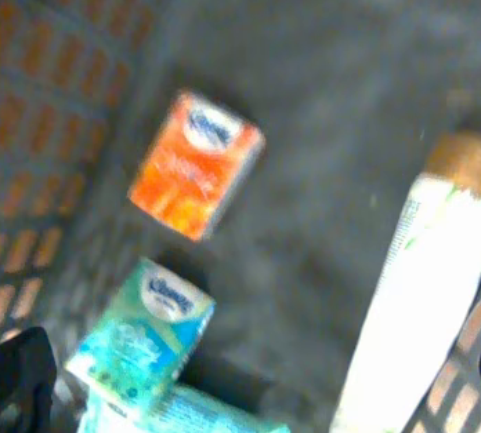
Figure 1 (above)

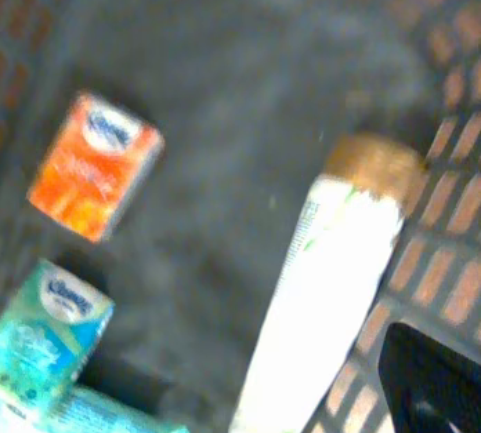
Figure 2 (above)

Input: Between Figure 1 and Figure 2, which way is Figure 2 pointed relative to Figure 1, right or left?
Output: Right.
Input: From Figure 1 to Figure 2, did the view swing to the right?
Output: Yes.
